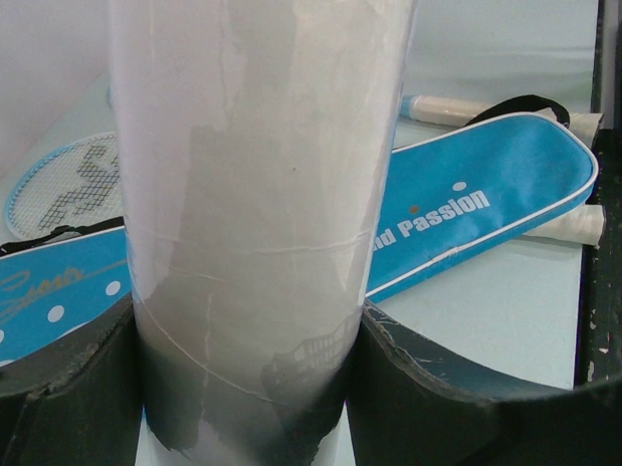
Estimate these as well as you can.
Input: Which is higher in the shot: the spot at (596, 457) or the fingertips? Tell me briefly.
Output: In the shot, the fingertips appear higher than the spot at (596, 457).
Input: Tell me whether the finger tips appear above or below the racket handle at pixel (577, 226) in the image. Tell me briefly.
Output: In the image, the finger tips are below the racket handle at pixel (577, 226).
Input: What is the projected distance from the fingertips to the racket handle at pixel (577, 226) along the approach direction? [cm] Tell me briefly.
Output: Estimated 12.5 centimetres.
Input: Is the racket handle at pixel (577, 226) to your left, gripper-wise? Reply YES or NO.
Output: NO
